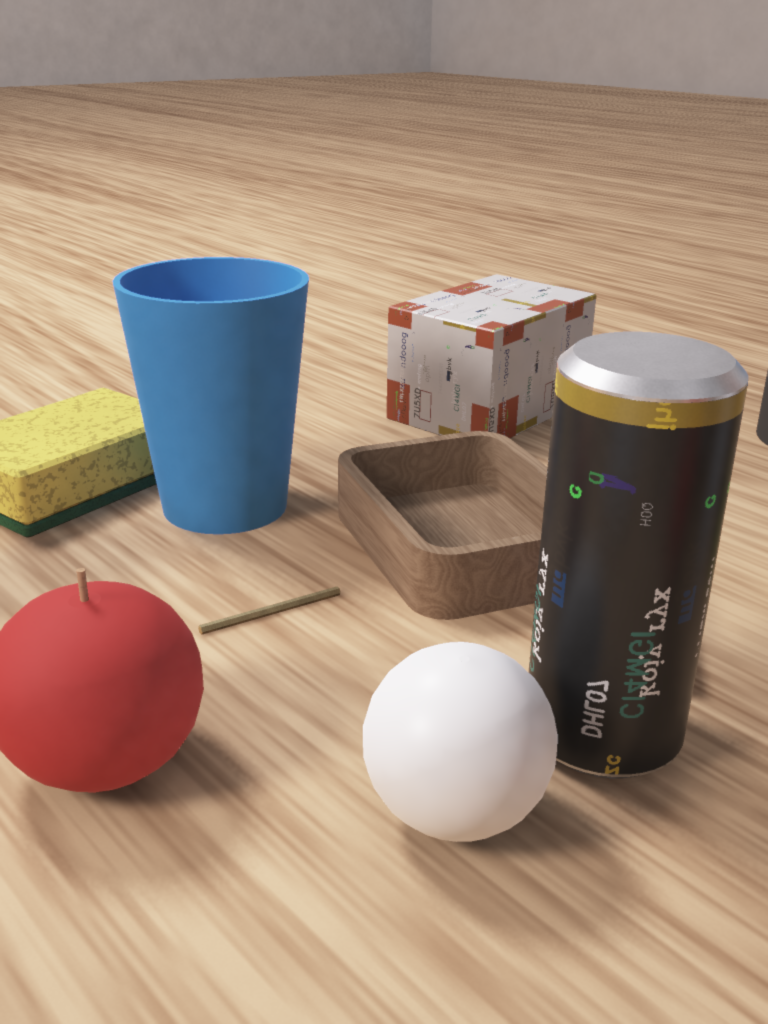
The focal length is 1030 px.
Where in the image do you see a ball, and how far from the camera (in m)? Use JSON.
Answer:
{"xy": [460, 741], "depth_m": 0.275}

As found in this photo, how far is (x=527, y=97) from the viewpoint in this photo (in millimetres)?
2838

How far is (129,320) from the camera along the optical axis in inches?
17.23

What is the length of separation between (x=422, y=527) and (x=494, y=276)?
0.238 meters

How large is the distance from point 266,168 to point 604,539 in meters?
1.373

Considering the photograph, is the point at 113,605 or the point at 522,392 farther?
the point at 522,392

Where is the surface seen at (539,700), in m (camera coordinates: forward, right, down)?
(0.291, 0.044, 0.053)

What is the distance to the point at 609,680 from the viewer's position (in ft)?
1.020

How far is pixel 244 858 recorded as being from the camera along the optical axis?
0.298m

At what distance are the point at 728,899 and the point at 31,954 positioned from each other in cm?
18.8

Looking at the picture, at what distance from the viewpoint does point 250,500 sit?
1.556ft

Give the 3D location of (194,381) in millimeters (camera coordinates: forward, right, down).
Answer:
(437, -80, -55)

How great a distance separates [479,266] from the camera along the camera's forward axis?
3.221 feet

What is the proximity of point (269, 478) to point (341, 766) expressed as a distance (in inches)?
6.93

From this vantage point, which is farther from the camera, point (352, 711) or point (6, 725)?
point (352, 711)

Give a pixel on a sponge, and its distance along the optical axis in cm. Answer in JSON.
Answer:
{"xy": [71, 460], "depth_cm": 47.9}

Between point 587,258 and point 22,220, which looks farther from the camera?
point 22,220

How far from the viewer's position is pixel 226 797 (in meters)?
0.321

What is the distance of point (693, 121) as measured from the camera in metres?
2.299
